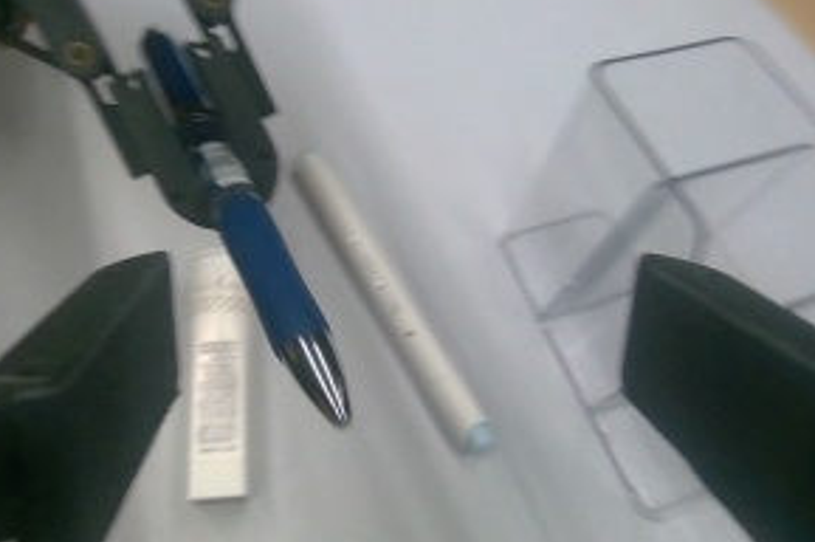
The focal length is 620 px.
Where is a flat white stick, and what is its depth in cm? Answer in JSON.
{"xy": [215, 376], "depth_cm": 21.1}
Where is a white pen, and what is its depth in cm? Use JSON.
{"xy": [384, 292], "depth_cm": 24.5}
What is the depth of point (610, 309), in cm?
21.0
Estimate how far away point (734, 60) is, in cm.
20.1
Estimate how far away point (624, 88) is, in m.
0.199
